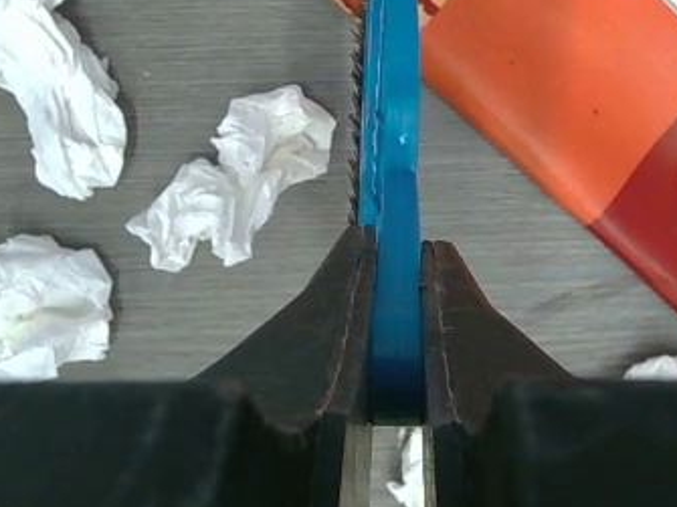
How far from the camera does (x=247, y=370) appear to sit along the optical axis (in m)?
0.088

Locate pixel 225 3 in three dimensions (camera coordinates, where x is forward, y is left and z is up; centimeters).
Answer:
(27.6, 4.0, 8.9)

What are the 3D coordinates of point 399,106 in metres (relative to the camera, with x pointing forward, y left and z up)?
(0.150, -0.012, 0.028)

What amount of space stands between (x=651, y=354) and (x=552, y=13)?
134mm

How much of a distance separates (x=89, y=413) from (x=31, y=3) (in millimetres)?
257

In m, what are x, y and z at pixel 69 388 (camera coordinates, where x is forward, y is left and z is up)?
(0.037, 0.012, -0.006)

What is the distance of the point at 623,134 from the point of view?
0.906ft

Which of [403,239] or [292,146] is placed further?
[292,146]

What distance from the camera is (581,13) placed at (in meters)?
0.268

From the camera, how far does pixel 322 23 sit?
0.276 meters

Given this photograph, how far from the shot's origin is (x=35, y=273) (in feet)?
0.914

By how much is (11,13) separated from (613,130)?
209mm

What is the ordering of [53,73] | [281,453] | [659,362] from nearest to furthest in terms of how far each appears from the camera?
1. [281,453]
2. [53,73]
3. [659,362]

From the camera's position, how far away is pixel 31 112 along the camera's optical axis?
0.892 feet

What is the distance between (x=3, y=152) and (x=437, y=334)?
238 millimetres

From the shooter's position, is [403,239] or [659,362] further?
[659,362]

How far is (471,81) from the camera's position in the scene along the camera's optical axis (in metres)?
0.272

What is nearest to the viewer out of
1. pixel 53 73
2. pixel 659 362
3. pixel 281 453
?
pixel 281 453

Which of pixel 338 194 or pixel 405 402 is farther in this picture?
pixel 338 194

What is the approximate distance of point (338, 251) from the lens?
0.136 metres

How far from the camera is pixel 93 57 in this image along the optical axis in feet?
0.911

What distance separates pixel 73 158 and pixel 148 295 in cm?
5.8

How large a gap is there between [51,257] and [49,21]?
8.1cm
